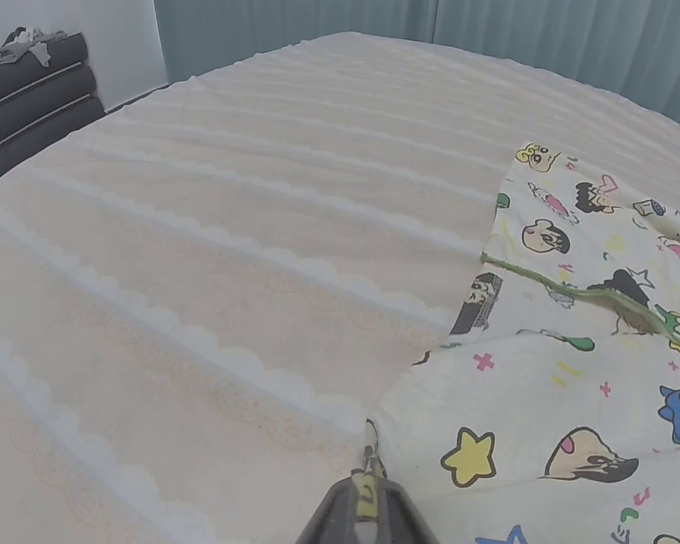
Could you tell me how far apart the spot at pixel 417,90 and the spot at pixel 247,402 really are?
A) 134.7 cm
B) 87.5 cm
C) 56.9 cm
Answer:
C) 56.9 cm
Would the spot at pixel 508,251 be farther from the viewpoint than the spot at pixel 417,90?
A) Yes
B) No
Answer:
B) No
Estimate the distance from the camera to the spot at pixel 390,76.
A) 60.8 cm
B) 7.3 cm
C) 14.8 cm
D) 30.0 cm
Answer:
A) 60.8 cm
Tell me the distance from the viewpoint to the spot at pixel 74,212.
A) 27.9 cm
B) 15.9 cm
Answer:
A) 27.9 cm
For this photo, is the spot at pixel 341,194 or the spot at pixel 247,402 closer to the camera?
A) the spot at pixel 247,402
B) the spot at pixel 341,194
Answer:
A) the spot at pixel 247,402
